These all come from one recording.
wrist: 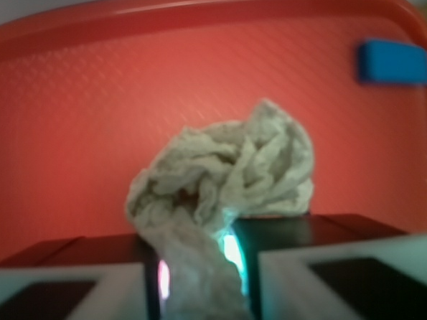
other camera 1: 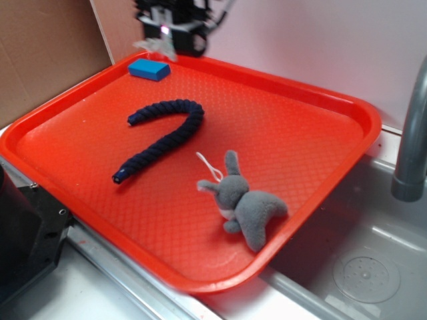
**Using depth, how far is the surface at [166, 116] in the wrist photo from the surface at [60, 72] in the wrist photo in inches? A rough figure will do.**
roughly 3 inches

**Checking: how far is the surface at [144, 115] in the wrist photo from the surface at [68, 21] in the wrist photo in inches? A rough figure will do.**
Just about 3 inches.

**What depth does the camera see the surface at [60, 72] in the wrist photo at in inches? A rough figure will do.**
Somewhere near 6 inches.

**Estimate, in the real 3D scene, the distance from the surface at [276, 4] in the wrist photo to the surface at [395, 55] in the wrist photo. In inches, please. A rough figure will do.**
4 inches

